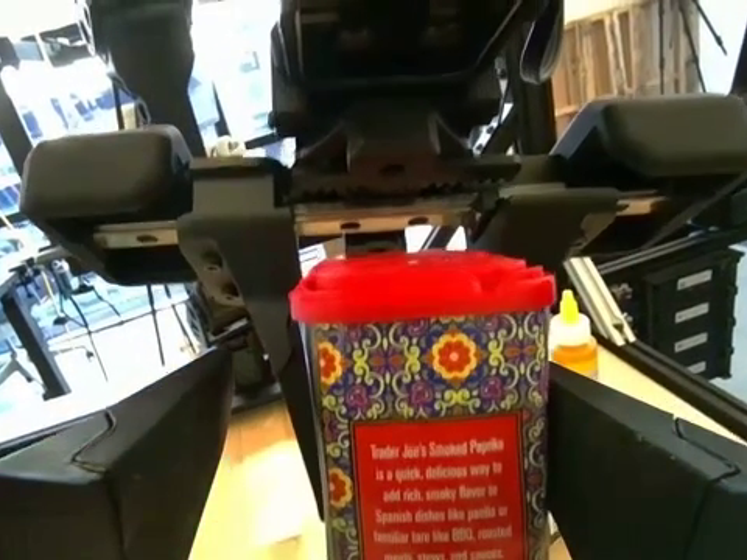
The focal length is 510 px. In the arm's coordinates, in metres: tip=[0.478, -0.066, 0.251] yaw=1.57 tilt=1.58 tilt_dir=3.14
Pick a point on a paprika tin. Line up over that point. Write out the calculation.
Paprika tin: pixel (427, 420)
Going straight down, the gripper lands at: (368, 372)
Error right in the picture: about 0.008 m
Error up in the picture: about -0.024 m
Picture right, in the arm's axes = (cos(yaw), sin(yaw)) = (cos(1.57), sin(1.57)) = (0.001, 1.000)
Picture up, in the arm's axes = (-sin(yaw), cos(yaw)) = (-1.000, 0.001)
Move = error right * picture right + error up * picture up = 0.008 * (0.001, 1.000) + (-0.024) * (-1.000, 0.001) = (0.024, 0.008) m
Goal = tip + move = (0.478, -0.066) + (0.024, 0.008) = (0.502, -0.058) m
Length of the move = sqrt(0.024^2 + 0.008^2) = 0.025 m
Lined up before moving (within 0.02 m)? 0.025 >= 0.02, so no
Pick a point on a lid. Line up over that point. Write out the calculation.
Lid: pixel (424, 283)
Going straight down, the gripper lands at: (368, 372)
Error right in the picture: about 0.013 m
Error up in the picture: about -0.017 m (as if seen from straight overhead; perspective puts the point's pixel above the landing spot)
Picture right, in the arm's axes = (cos(yaw), sin(yaw)) = (cos(1.57), sin(1.57)) = (0.001, 1.000)
Picture up, in the arm's axes = (-sin(yaw), cos(yaw)) = (-1.000, 0.001)
Move = error right * picture right + error up * picture up = 0.013 * (0.001, 1.000) + (-0.017) * (-1.000, 0.001) = (0.017, 0.013) m
Goal = tip + move = (0.478, -0.066) + (0.017, 0.013) = (0.495, -0.053) m
Length of the move = sqrt(0.017^2 + 0.013^2) = 0.021 m
Lined up before moving (within 0.02 m)? 0.021 >= 0.02, so no
